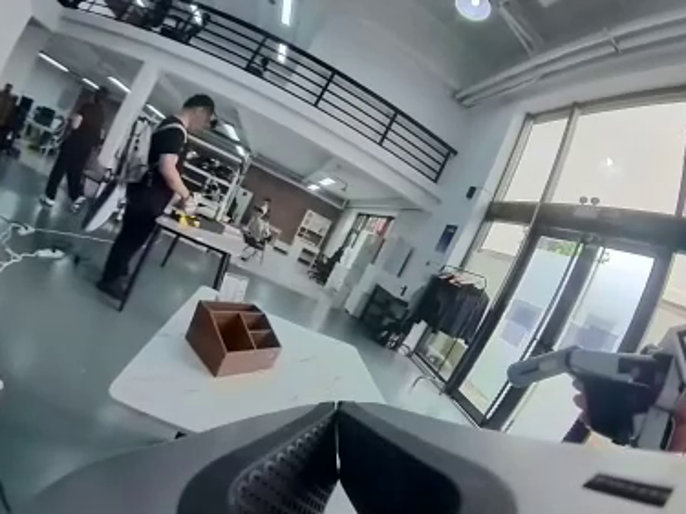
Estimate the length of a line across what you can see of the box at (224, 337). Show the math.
Real size ≈ 24.4 cm
Edges: (185, 337), (277, 337)
Size in the image = 277 − 185 = 92 px
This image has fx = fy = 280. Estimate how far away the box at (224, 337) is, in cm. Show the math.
Depth = focal length × real size ÷ size in the image = 280 × 24.4 ÷ 92 = 74.3 cm
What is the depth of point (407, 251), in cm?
488.3
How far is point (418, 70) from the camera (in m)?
4.453
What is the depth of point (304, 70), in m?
4.137
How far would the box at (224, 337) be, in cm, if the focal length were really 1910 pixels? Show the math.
Depth = focal length × real size ÷ size in the image = 1910 × 24.4 ÷ 92 = 506.6 cm
